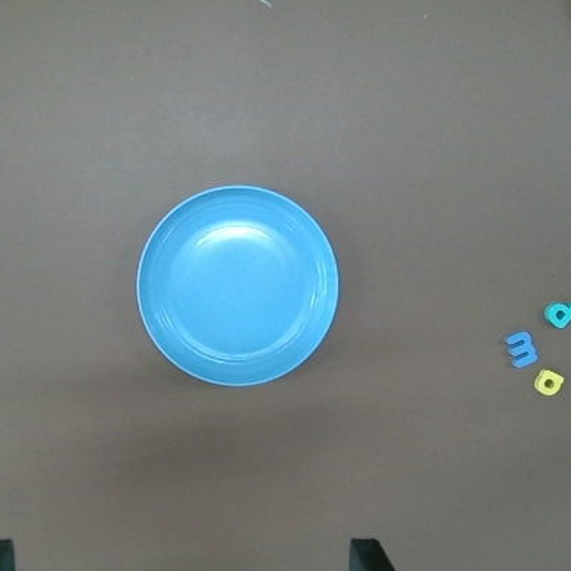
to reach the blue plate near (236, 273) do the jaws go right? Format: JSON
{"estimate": true}

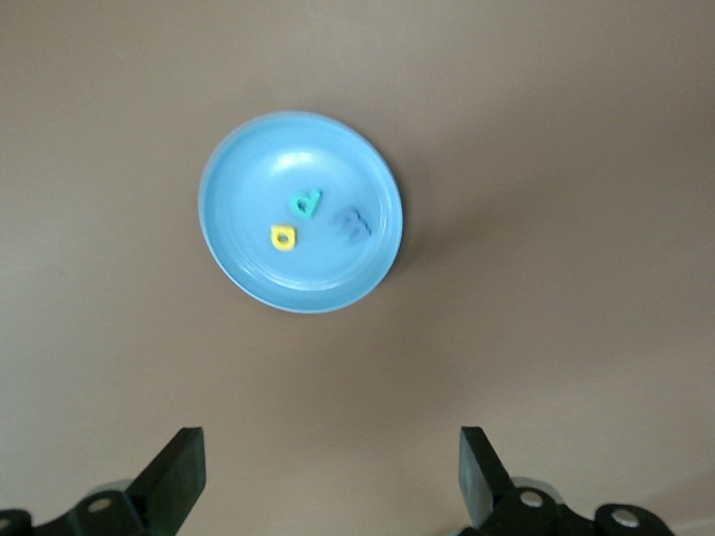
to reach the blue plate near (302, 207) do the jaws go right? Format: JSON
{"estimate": false}

